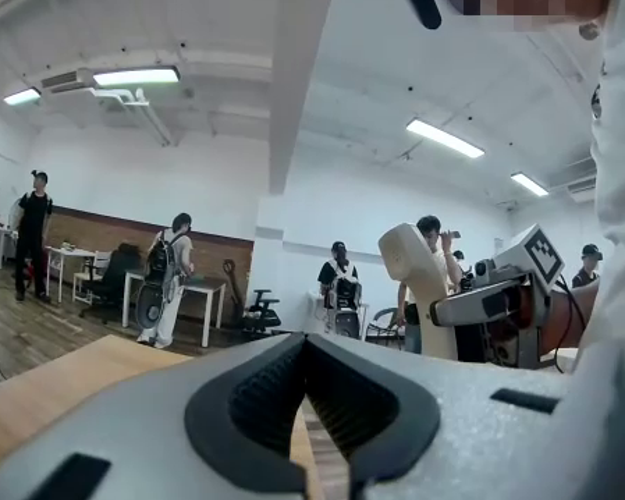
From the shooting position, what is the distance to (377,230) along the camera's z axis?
11.330 ft

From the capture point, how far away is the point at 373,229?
3.438m

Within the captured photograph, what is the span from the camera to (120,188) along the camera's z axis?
2581 millimetres

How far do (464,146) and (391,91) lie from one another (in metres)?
1.148

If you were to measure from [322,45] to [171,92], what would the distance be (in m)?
2.108

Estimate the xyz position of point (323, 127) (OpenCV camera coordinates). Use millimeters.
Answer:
(189, -1894, 2917)

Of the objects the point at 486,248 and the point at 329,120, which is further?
the point at 486,248

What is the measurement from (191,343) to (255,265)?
4.377 feet

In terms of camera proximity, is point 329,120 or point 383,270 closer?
point 329,120

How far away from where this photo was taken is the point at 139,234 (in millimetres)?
2694

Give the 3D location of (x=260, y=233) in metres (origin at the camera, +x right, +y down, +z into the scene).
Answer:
(-0.744, -0.238, 2.952)

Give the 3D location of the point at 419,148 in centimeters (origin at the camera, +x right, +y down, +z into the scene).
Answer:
(182.7, -167.6, 308.0)

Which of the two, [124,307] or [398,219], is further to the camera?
[398,219]

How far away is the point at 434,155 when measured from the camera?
10.429ft

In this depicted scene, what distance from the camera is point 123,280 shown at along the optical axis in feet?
7.739

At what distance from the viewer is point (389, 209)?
3.506 meters

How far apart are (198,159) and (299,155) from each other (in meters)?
1.681

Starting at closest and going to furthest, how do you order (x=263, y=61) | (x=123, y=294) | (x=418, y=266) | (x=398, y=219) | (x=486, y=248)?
(x=418, y=266)
(x=263, y=61)
(x=123, y=294)
(x=398, y=219)
(x=486, y=248)

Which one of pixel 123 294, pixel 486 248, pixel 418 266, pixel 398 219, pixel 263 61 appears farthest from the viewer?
pixel 486 248

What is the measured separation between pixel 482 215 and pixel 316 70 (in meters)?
4.547

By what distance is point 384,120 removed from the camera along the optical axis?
2.615 meters

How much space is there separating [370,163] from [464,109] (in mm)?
1726

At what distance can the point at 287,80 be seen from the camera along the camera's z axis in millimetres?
926
